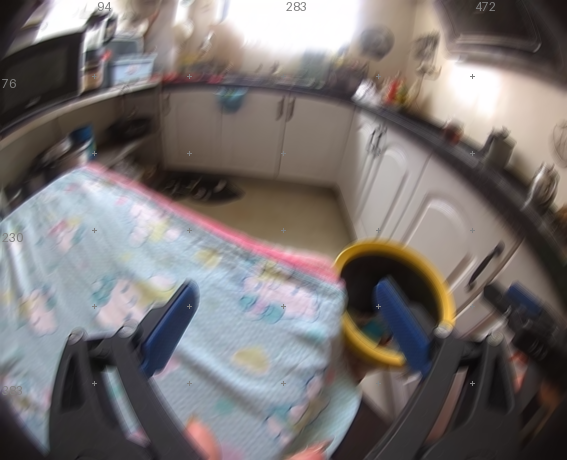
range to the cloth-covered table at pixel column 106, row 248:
9.8 in
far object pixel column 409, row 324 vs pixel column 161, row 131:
Pixel column 161, row 131
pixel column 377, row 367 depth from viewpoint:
10.6 in
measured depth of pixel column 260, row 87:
43.8 in
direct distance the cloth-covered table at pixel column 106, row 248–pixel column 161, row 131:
52.1 in
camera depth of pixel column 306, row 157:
55.4 in
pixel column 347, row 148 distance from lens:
50.9 in
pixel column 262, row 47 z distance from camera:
53.3 in
